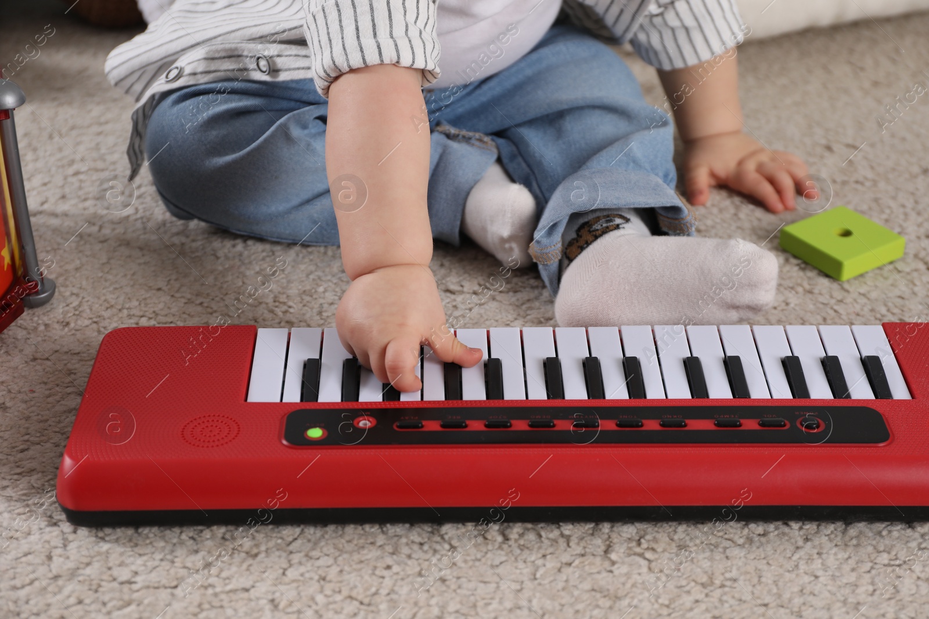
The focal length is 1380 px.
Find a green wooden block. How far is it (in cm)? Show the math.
Pixel: (842, 242)
Endpoints: (780, 236), (903, 248)
Span in pixels = √((903 - 780)² + (248 - 236)²) = 124 px
Physical span ≈ 7.5 cm
Depth = focal length · physical span / span in pixels = 1380 · 7.5 / 124 = 83.5 cm
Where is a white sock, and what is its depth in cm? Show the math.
Pixel: (662, 279)
Endpoints: (562, 279), (776, 279)
Span in pixels = 776 - 562 = 214 px
Physical span ≈ 11.5 cm
Depth = focal length · physical span / span in pixels = 1380 · 11.5 / 214 = 74.2 cm
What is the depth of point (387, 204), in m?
0.70
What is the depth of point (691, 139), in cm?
95.7
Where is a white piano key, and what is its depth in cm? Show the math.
Pixel: (886, 354)
Endpoints: (861, 325), (908, 399)
Span in pixels = √((908 - 861)² + (399 - 325)²) = 88 px
Physical span ≈ 4.4 cm
Depth = focal length · physical span / span in pixels = 1380 · 4.4 / 88 = 69.0 cm
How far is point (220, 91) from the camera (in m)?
0.85
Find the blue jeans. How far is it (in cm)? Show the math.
Pixel: (469, 125)
Endpoints: (150, 162), (670, 139)
Span in pixels = √((670 - 150)² + (162 - 139)²) = 521 px
Physical span ≈ 32.3 cm
Depth = focal length · physical span / span in pixels = 1380 · 32.3 / 521 = 85.6 cm
